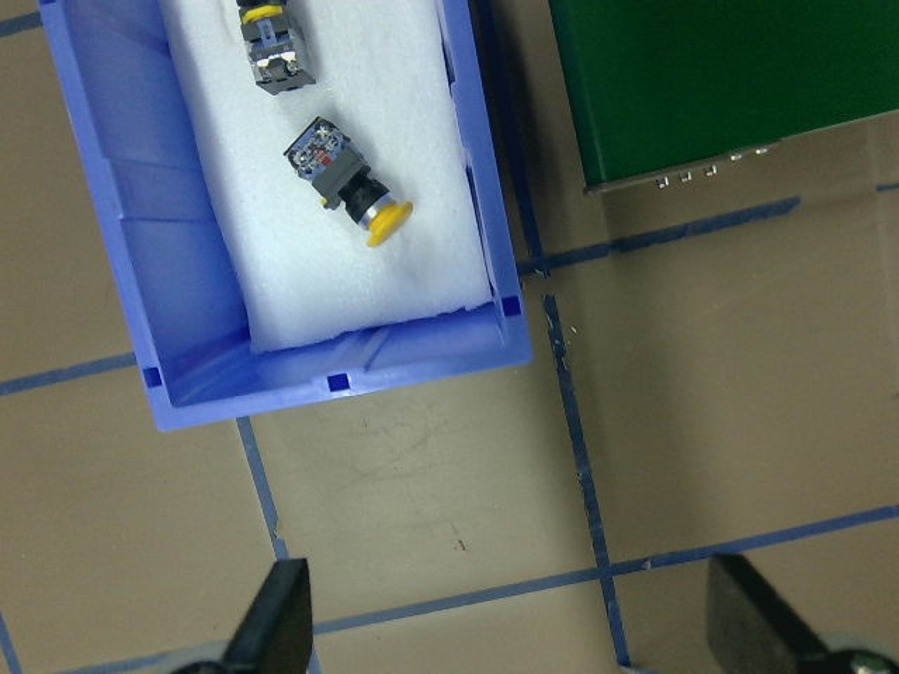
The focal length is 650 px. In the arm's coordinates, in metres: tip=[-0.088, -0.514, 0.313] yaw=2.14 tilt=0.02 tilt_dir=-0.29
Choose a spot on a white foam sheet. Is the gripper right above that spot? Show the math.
White foam sheet: pixel (313, 281)
Where the gripper would land: (481, 362)
Offset right in the picture ~ -0.111 m
Offset up in the picture ~ 0.062 m
Picture right, in the arm's axes = (cos(yaw), sin(yaw)) = (cos(2.14), sin(2.14)) = (-0.539, 0.842)
Picture up, in the arm's axes = (-sin(yaw), cos(yaw)) = (-0.842, -0.539)
Move = offset right * picture right + offset up * picture up = -0.111 * (-0.539, 0.842) + 0.062 * (-0.842, -0.539) = (0.008, -0.127) m
Target = tip + move = (-0.088, -0.514) + (0.008, -0.127) = (-0.080, -0.641) m
Distance to move = sqrt(0.008**2 + (-0.127)**2) = 0.127 m
Lined up (within 0.02 m)? 0.127 >= 0.02, so no
